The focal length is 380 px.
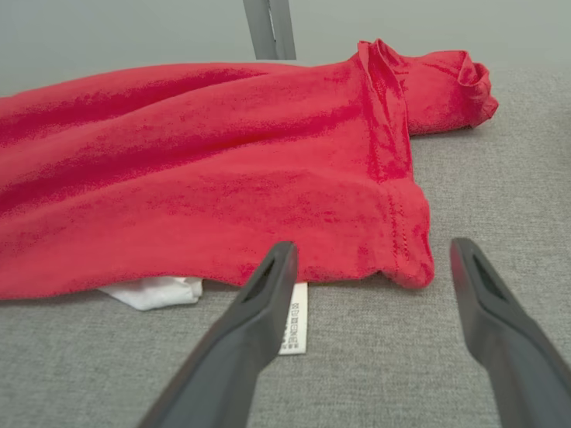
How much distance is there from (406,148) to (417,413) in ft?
0.449

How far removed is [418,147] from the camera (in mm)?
231

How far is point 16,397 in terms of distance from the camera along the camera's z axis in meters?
0.161

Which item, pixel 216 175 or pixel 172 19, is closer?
pixel 216 175

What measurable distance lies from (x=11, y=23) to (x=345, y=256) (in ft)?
2.845

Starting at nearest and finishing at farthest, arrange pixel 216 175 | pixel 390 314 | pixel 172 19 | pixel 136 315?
1. pixel 390 314
2. pixel 136 315
3. pixel 216 175
4. pixel 172 19

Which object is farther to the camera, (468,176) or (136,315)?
(468,176)

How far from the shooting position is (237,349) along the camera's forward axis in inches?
2.96

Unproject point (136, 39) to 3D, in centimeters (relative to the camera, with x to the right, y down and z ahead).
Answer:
(-25.9, -31.1, 73.7)

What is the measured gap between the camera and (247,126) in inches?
8.92

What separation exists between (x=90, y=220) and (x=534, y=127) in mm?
269

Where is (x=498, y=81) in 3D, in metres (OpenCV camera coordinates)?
(0.177, -0.112, 0.296)

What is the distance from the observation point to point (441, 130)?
9.20 inches

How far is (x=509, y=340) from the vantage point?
68 mm

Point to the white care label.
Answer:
(295, 328)

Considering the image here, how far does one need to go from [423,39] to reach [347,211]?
55.9cm

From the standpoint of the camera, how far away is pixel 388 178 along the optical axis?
0.192 metres

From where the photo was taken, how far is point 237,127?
0.226 metres
